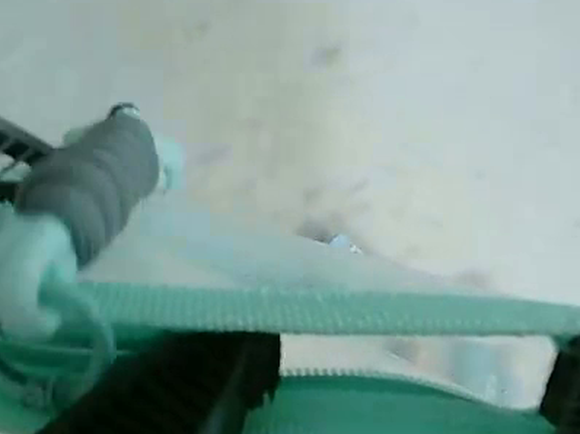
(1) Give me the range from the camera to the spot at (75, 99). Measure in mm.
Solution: Approx. 245 mm.
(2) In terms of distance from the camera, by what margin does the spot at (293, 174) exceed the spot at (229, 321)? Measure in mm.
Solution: Approx. 150 mm.
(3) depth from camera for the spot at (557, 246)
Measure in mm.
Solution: Approx. 291 mm.
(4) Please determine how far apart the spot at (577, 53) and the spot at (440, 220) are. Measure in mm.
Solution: Approx. 90 mm.
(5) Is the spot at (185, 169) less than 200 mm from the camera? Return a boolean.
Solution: False
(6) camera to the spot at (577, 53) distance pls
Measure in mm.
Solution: Approx. 279 mm.
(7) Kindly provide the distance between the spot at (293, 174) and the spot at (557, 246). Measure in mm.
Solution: Approx. 122 mm.
